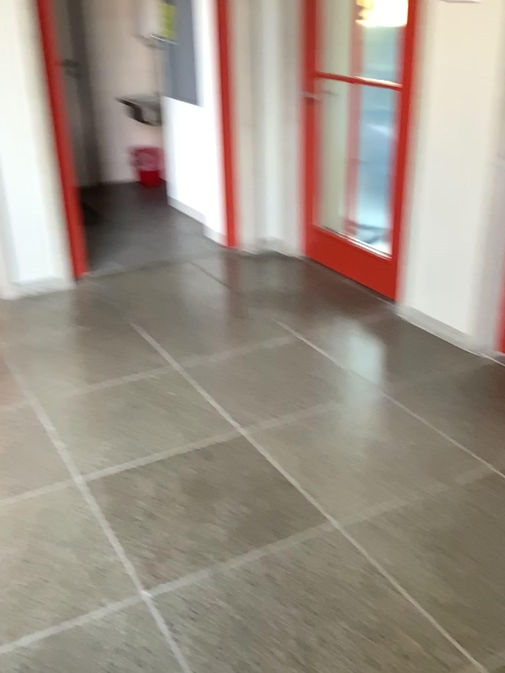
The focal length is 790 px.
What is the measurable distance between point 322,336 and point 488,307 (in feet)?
2.69

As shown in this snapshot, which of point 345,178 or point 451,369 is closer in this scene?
point 451,369

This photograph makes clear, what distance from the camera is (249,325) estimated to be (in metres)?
4.12

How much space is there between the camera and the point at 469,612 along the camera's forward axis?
2.19m

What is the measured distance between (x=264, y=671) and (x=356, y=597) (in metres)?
0.38

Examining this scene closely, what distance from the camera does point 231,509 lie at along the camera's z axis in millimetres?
2663

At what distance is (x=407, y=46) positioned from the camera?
3.89m

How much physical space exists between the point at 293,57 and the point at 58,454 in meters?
2.90

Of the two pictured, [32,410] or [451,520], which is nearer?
[451,520]

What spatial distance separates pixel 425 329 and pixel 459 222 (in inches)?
22.9

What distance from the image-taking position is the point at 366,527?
8.39 feet

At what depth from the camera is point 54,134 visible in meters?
4.46

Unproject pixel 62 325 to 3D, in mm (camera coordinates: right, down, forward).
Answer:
(-1010, -56, 4177)

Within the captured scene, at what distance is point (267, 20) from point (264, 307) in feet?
5.75

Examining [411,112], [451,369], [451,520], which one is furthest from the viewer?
[411,112]

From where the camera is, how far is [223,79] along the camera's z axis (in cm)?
489

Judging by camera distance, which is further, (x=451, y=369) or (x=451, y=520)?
(x=451, y=369)

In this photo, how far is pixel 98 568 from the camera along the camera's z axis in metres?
2.40

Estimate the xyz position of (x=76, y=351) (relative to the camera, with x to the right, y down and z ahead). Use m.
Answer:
(-0.86, 0.07, 3.87)

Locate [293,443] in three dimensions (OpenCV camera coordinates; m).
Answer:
(0.16, 0.42, 3.04)

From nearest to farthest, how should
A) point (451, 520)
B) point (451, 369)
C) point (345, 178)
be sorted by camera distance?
point (451, 520), point (451, 369), point (345, 178)

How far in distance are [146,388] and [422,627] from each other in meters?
1.74

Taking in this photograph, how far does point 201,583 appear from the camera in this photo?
2334 mm
